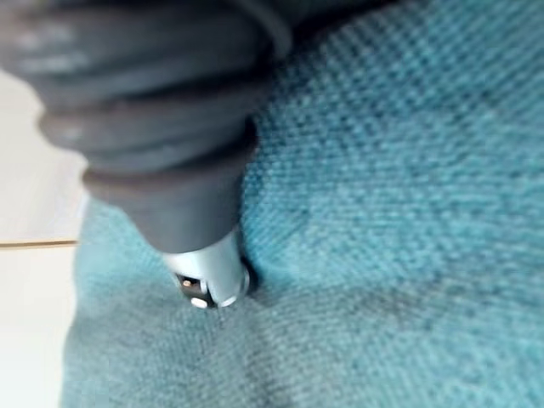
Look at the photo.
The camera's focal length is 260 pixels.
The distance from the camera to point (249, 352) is 9.3 centimeters.
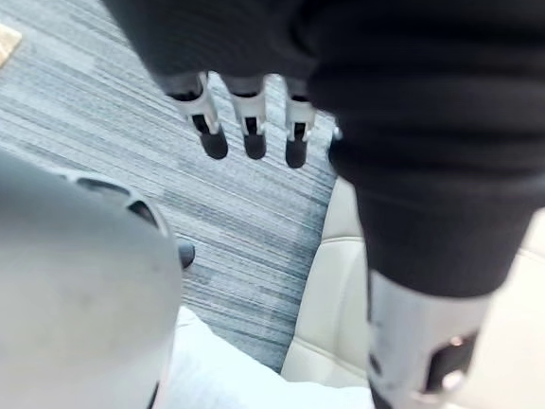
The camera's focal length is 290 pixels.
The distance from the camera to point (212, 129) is 15.7 centimeters.
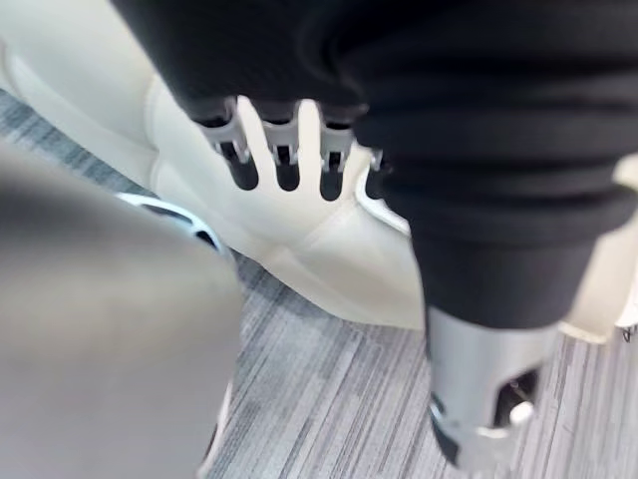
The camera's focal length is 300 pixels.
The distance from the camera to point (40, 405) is 8.5 centimeters.
